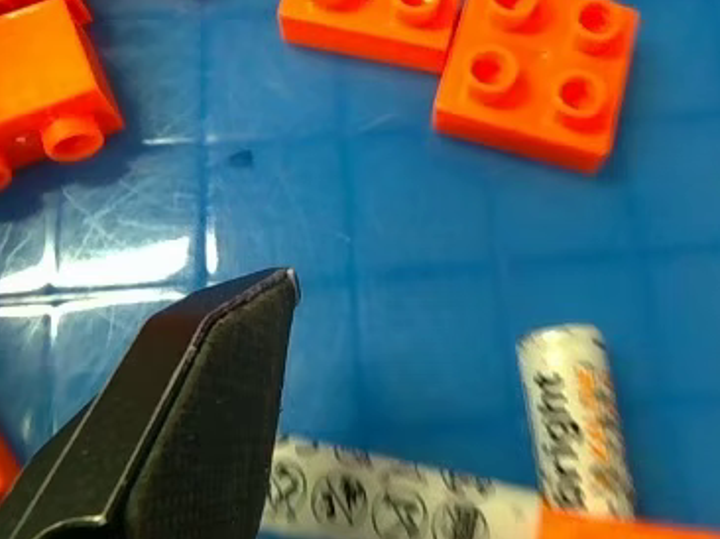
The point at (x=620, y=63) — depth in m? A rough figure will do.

0.14

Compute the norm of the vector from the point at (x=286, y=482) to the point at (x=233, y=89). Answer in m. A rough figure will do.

0.07

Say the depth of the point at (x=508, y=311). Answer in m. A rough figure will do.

0.13

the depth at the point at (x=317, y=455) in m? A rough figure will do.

0.12

